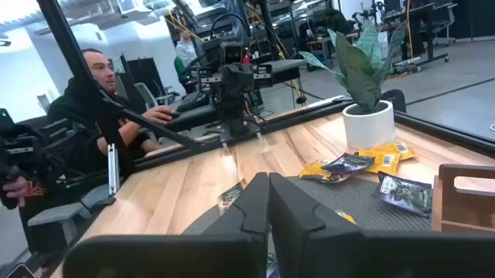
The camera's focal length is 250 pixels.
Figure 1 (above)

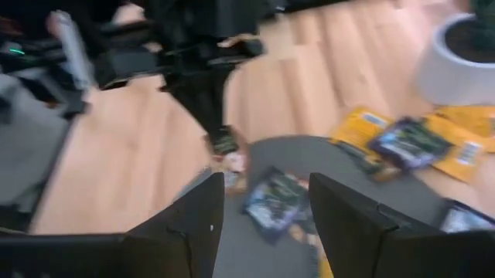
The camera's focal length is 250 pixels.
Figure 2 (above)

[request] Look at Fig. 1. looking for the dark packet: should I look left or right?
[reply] Right.
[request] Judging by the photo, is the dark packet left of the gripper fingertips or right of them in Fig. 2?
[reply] Right.
